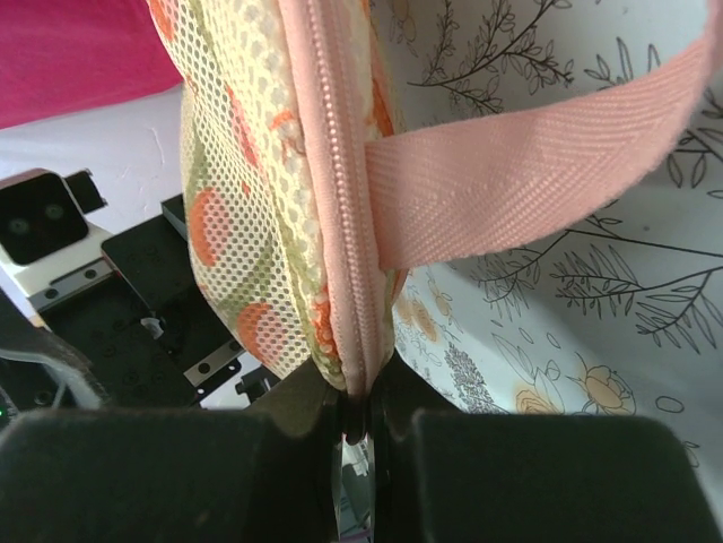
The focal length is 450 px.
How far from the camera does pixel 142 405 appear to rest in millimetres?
208

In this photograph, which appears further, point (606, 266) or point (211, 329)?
point (211, 329)

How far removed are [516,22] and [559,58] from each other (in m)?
0.015

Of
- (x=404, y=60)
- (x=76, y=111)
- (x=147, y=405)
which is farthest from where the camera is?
(x=76, y=111)

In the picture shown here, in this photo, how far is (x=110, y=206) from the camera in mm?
687

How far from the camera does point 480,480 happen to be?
3.2 centimetres

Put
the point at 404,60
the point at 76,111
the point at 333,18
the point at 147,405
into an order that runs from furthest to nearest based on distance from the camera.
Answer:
the point at 76,111, the point at 147,405, the point at 404,60, the point at 333,18

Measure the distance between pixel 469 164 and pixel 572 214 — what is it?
0.070 feet

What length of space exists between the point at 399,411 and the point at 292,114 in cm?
5.6

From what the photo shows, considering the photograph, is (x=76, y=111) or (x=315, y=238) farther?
(x=76, y=111)

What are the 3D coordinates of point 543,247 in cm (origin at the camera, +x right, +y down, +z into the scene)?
(5.2, -0.8, 12.6)

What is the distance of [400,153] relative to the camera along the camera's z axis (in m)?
0.084

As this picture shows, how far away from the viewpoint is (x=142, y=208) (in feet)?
2.305

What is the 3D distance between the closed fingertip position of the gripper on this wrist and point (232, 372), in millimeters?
121

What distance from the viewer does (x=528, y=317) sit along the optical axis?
150mm

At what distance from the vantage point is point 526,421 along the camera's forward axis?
3.4 cm

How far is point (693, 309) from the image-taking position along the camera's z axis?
88mm

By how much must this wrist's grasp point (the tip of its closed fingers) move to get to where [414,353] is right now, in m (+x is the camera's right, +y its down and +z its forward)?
(0.040, 0.038, 0.179)

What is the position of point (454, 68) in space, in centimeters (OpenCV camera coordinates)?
(2.7, -6.1, 12.9)

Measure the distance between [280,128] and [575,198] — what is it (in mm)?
55

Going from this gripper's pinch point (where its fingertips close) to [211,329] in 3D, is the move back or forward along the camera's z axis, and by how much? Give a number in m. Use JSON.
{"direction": "forward", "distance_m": 0.101}

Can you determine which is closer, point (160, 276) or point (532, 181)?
point (532, 181)

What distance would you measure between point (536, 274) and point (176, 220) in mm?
194

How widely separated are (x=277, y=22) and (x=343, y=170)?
0.027m

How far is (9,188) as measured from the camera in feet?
0.733

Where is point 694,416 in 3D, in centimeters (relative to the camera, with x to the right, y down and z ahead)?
(7.5, 3.2, 9.9)

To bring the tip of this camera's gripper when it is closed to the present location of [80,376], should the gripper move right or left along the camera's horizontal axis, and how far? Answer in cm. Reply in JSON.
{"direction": "left", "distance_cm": 8.6}
